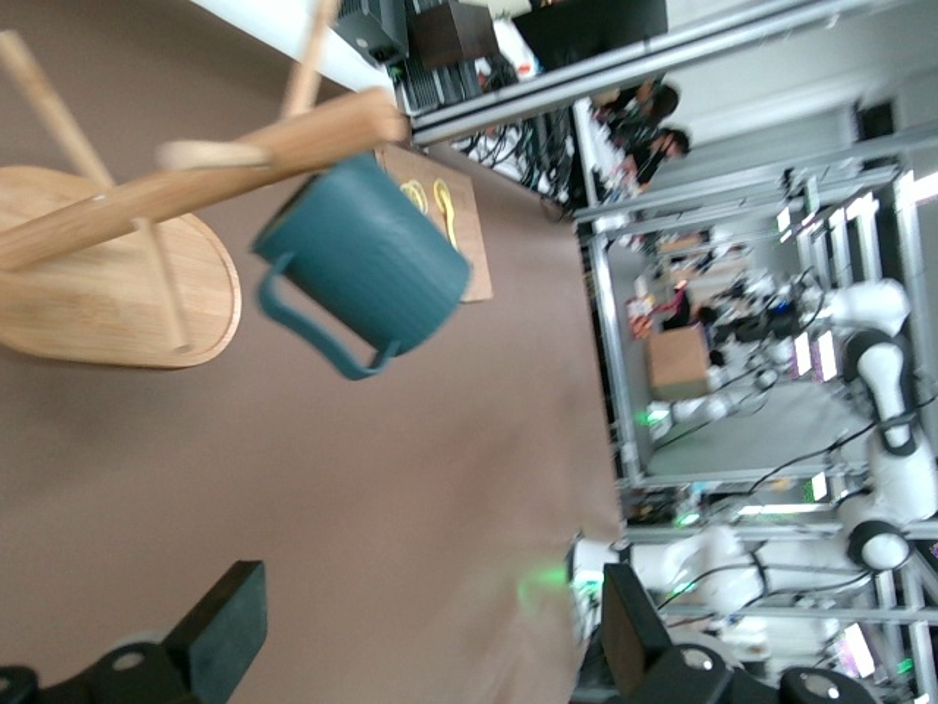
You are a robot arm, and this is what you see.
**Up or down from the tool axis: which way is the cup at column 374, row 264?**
The gripper should go up.

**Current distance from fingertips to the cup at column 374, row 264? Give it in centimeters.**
16.1 cm, roughly.

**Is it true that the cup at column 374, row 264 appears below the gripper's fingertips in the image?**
No.

